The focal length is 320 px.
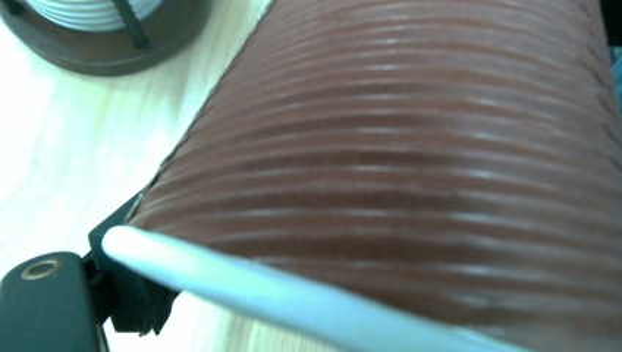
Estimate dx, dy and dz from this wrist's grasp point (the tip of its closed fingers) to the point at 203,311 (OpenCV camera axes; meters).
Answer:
(-0.062, 0.058, 0.040)

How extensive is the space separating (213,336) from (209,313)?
11 millimetres

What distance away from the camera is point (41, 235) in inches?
5.97

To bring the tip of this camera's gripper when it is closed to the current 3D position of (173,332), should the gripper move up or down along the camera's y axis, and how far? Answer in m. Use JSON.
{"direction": "down", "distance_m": 0.067}

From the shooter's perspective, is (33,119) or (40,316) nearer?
(40,316)

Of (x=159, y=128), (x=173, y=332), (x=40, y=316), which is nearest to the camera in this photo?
(x=40, y=316)

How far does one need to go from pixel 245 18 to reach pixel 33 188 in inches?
5.87

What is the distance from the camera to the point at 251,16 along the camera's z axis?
7.87 inches

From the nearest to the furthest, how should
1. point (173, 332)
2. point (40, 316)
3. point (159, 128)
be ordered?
point (40, 316), point (173, 332), point (159, 128)

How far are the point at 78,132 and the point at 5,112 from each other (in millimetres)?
37

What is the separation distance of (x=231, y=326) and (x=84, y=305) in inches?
4.15

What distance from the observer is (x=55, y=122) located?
166mm

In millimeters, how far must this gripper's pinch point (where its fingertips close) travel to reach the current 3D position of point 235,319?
89

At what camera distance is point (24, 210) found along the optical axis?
153 millimetres

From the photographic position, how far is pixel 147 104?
0.576ft

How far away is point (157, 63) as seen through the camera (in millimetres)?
181

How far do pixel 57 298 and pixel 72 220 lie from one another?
0.378 ft

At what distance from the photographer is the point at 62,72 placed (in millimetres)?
173

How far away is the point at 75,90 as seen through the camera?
0.172 metres

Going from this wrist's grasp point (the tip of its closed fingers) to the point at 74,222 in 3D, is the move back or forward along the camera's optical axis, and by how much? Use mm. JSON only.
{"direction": "forward", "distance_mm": 42}

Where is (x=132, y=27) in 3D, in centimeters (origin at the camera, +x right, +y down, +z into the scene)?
(-8.8, -7.3, 15.6)

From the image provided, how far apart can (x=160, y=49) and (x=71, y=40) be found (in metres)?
0.044

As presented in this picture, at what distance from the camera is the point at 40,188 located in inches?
6.17

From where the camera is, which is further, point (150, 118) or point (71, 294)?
point (150, 118)

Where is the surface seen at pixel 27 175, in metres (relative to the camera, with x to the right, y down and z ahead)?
(-0.141, 0.000, 0.157)

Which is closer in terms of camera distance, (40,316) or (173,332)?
(40,316)

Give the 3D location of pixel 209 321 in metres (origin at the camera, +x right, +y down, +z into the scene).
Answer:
(-0.049, 0.071, 0.153)
